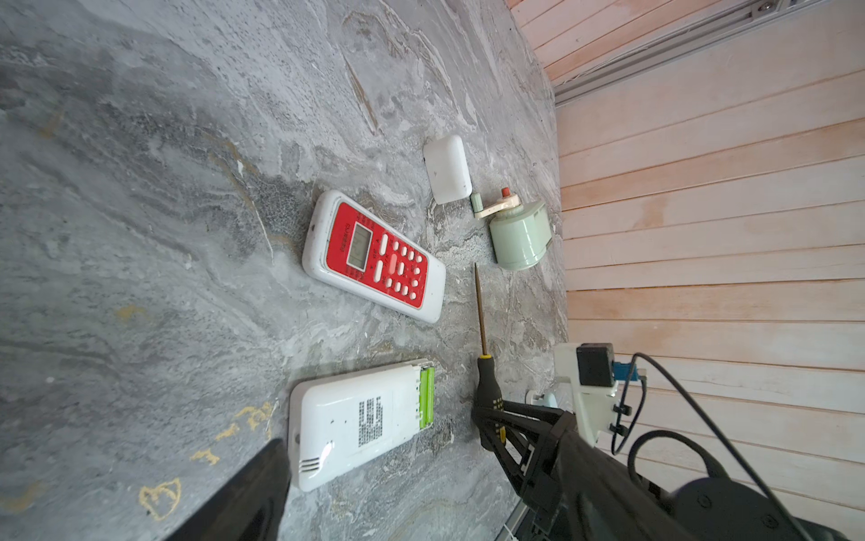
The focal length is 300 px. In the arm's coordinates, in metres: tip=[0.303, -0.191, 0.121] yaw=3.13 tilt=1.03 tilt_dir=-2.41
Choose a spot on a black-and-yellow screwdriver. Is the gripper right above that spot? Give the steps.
Black-and-yellow screwdriver: pixel (488, 395)
Spot straight below the gripper: (258, 403)
Gap right in the picture ≈ 0.228 m
Gap up in the picture ≈ -0.029 m, after correcting for the viewing angle (in raw pixels, the point is above the landing spot)
Picture right, in the arm's axes = (cos(yaw), sin(yaw)) = (cos(3.13), sin(3.13)) = (-1.000, 0.012)
Picture up, in the arm's axes = (-sin(yaw), cos(yaw)) = (-0.012, -1.000)
Move = gap right × picture right + gap up × picture up = 0.228 × (-1.000, 0.012) + (-0.029) × (-0.012, -1.000) = (-0.228, 0.032) m
Target = tip + move = (0.303, -0.191) + (-0.228, 0.032) = (0.075, -0.159) m
Distance to move = √((-0.228)² + 0.032²) = 0.230 m
Lined up (within 0.02 m)? 0.230 ≥ 0.02, so no
